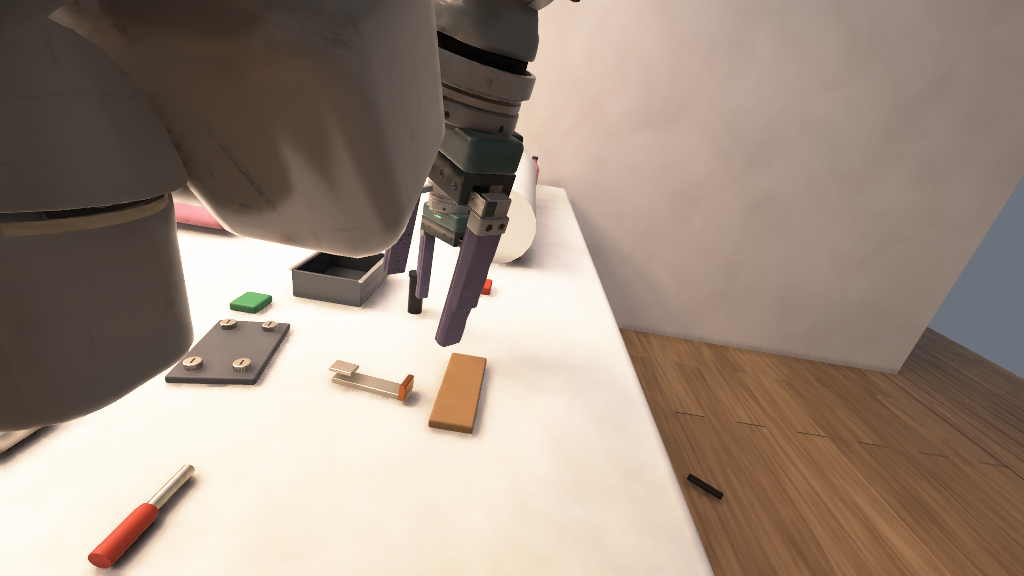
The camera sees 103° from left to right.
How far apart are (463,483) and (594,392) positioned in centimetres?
23.5

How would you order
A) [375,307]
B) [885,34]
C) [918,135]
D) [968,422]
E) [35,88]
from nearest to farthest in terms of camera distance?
[35,88] < [375,307] < [885,34] < [918,135] < [968,422]

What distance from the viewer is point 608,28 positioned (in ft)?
6.299

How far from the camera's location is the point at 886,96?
77.50 inches

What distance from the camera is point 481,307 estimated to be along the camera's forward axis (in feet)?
2.437

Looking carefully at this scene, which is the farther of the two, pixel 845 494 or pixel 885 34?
pixel 885 34

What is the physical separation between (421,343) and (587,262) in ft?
1.960

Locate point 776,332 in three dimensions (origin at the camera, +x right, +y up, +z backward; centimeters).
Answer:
(159.6, -26.9, -248.3)

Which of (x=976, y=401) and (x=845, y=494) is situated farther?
(x=976, y=401)

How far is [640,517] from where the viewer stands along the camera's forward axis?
39.2cm

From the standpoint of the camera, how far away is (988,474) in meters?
1.791

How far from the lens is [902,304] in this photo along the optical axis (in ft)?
7.780

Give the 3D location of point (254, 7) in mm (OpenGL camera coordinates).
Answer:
(-41, 45, -66)

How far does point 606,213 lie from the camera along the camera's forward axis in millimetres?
2257

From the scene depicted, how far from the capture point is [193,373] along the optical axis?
1.505 ft

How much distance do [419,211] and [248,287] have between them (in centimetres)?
66.4

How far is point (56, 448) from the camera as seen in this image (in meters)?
0.361

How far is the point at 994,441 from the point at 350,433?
308.2cm

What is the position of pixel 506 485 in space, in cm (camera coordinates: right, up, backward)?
(-0.5, -19.2, -40.1)

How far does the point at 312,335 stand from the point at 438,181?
427mm

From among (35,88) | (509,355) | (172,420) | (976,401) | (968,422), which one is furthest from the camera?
(976,401)

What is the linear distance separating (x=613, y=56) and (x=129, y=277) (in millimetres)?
2244

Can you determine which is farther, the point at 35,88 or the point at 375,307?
the point at 375,307
